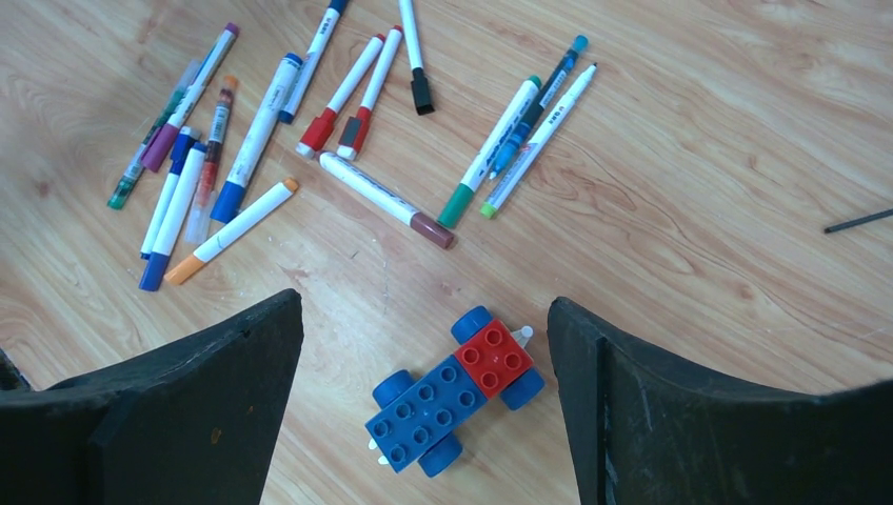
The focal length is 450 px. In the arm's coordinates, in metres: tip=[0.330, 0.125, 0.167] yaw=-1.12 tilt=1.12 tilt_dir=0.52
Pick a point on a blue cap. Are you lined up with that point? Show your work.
Blue cap: at (224, 213)
Going straight down, the gripper lands at: (468, 329)
Offset right in the picture ~ -0.184 m
Offset up in the picture ~ 0.089 m
Picture right, in the arm's axes = (cos(yaw), sin(yaw)) = (cos(-1.12), sin(-1.12)) = (0.436, -0.900)
Picture up, in the arm's axes = (-sin(yaw), cos(yaw)) = (0.900, 0.436)
Move = offset right * picture right + offset up * picture up = -0.184 * (0.436, -0.900) + 0.089 * (0.900, 0.436) = (0.000, 0.204) m
Target = tip + move = (0.330, 0.125) + (0.000, 0.204) = (0.330, 0.329) m
Distance to move = sqrt(0.000**2 + 0.204**2) = 0.204 m
Lined up (within 0.02 m)? 0.204 >= 0.02, so no
